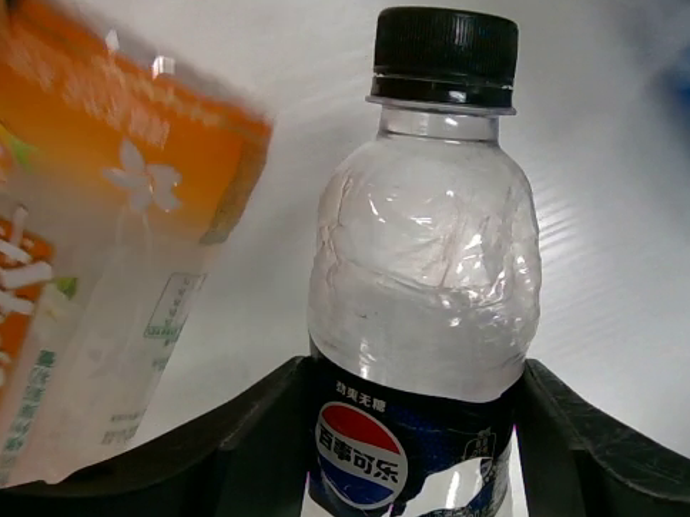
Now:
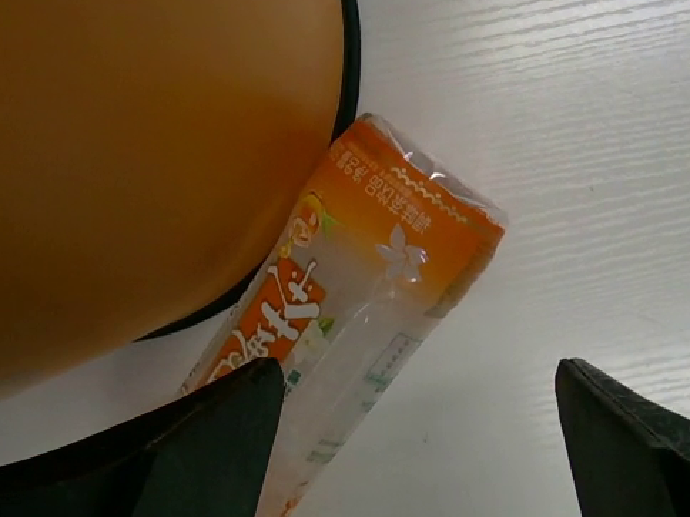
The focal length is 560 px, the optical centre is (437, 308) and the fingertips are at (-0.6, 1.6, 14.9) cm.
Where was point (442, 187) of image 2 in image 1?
[174, 77]
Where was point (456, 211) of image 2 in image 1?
[202, 109]
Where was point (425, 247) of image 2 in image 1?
[173, 163]
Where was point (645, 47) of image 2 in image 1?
out of view
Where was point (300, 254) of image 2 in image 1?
out of view
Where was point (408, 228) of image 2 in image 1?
[141, 142]
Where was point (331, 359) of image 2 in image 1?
[91, 326]
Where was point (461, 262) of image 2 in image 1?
[226, 174]
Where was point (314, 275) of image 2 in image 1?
[29, 226]
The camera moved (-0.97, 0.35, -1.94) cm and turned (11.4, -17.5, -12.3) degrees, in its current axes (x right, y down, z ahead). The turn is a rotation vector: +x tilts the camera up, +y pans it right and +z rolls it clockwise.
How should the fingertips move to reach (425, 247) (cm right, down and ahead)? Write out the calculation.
Same point in image 1: (173, 163)
Lens distortion: small
Corrected for the turn = (173, 163) rotated by (-11.4, 17.5, 12.3) degrees = (386, 255)
Disparity in x = 386 - 425 = -39 px
Pixels from centre = 386 - 437 = -51 px
Depth = (focal length * move right - pixels from centre * move ahead) / disparity = (560 * (-0.97) - (-51) * (-1.94)) / (-39) = (-543.2 - 98.94) / (-39) = -642.14 / (-39) = 16.5 cm
Right of the camera = (x - centre x) * depth / focal length = (425 - 437) * 16.5 / 560 = -0.4 cm
Down from the camera = (y - centre y) * depth / focal length = (247 - 308) * 16.5 / 560 = -1.8 cm
Offset = (right, down, depth) - fingertips = (-0.4, -1.8, 16.5) - (-0.6, 1.6, 14.9) = (0.2, -3.4, 1.6) cm
Between the fingers? no
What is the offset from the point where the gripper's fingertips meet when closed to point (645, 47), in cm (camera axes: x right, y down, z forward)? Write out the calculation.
Same point in image 1: out of view, so can't triangulate
Depth ≈ 20.5 cm
Right of the camera ≈ 7.7 cm
Down from the camera ≈ -9.7 cm
Offset = (right, down, depth) - fingertips = (7.7, -9.7, 20.5) - (-0.6, 1.6, 14.9) = (8.3, -11.3, 5.6) cm
Between the fingers? no
